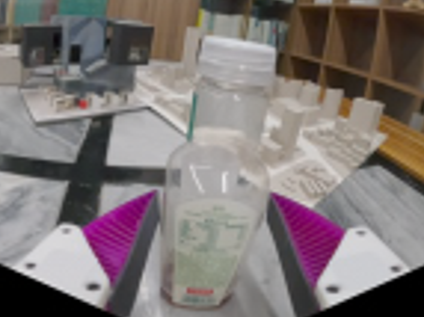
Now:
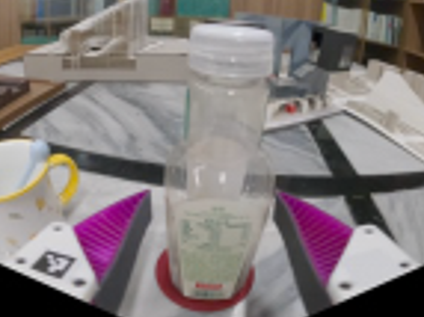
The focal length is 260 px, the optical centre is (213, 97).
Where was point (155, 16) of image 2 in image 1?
hidden
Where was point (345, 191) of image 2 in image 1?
[73, 178]
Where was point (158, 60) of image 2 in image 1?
out of view
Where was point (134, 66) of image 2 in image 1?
out of view
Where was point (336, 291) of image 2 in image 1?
on the gripper
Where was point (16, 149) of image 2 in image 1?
out of view
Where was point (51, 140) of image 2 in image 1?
out of view
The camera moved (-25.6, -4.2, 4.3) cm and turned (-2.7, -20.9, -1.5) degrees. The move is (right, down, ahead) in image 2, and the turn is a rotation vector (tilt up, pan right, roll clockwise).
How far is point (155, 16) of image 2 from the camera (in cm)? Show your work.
Same point in image 1: hidden, so can't triangulate
Depth by eye ≈ 208.8 cm
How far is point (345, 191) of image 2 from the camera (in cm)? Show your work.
Same point in image 1: (73, 178)
Lens distortion: too large to triangulate
Depth by eye ≈ 31.8 cm
